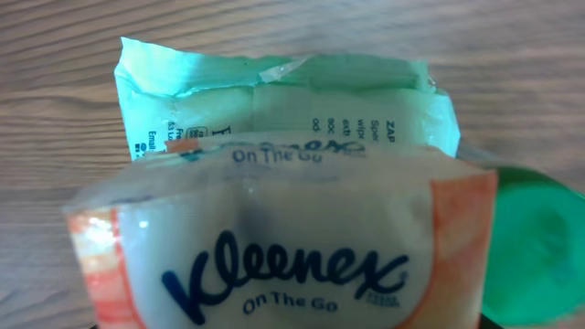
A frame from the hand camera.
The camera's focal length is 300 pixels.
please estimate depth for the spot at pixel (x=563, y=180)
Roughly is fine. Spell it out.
Seven inches
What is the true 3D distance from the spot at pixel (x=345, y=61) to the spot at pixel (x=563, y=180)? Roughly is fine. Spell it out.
Six inches
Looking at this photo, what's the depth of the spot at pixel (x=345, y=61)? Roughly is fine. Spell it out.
Seven inches
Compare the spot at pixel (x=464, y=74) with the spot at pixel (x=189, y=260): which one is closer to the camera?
The spot at pixel (x=189, y=260)
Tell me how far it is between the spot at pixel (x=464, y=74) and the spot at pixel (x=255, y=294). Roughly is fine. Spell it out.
Seven inches
